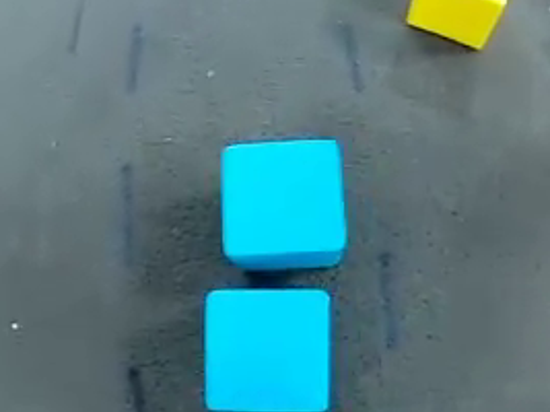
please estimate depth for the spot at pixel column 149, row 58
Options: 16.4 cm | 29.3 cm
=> 16.4 cm
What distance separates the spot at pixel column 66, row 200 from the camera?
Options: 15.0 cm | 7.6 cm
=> 15.0 cm
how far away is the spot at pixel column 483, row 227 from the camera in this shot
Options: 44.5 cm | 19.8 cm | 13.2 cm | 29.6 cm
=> 13.2 cm
